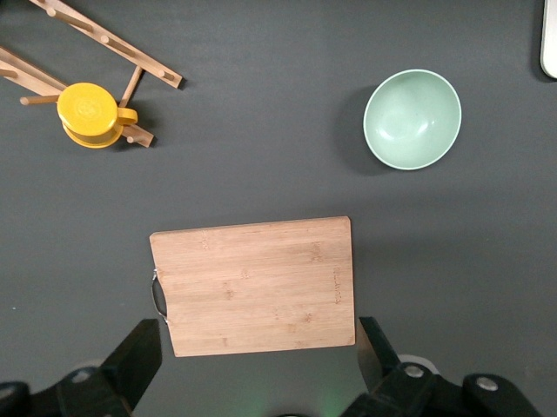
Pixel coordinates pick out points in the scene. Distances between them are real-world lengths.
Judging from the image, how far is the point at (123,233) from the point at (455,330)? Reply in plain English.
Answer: The distance from the point at (123,233) to the point at (455,330) is 615 millimeters.
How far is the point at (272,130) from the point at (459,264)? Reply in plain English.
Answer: The distance separating the point at (272,130) and the point at (459,264) is roughly 390 millimeters.
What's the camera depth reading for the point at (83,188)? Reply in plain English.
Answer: From the lens, the point at (83,188) is about 551 millimeters away.
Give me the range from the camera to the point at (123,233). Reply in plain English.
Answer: The depth at the point at (123,233) is 571 millimeters.
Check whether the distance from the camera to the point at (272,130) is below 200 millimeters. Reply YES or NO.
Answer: NO.
